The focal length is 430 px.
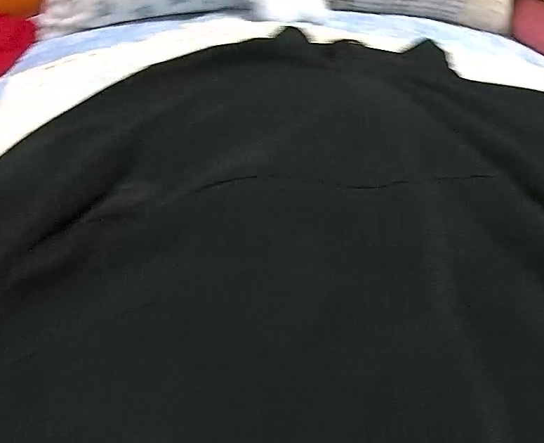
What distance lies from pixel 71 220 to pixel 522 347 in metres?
0.264

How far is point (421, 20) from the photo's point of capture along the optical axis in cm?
59.4

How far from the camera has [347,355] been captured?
0.568 feet

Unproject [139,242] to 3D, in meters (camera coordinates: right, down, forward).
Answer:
(-0.073, 0.008, 0.231)

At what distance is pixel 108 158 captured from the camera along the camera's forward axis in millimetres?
285

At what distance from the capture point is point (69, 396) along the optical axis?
6.89 inches

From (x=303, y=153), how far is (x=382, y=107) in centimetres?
8.2

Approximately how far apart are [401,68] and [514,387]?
0.308 metres

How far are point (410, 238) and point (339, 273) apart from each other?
44 mm

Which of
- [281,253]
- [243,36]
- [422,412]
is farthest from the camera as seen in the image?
[243,36]

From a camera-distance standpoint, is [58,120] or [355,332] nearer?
[355,332]

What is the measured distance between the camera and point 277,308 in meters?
0.192

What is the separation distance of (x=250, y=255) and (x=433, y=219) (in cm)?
9.9

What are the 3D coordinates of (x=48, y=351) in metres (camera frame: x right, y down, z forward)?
(-0.117, 0.056, 0.193)

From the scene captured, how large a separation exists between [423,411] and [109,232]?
191mm

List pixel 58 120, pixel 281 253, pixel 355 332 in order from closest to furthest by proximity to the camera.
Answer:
1. pixel 355 332
2. pixel 281 253
3. pixel 58 120

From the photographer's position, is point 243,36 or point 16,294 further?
point 243,36

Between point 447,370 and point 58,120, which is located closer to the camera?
point 447,370

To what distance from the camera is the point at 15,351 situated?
19.6 centimetres

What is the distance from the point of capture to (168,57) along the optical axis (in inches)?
17.13

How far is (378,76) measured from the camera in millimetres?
350

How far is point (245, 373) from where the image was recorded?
0.173 meters

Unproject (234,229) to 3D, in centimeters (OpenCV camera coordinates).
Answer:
(-1.9, 0.4, 22.5)
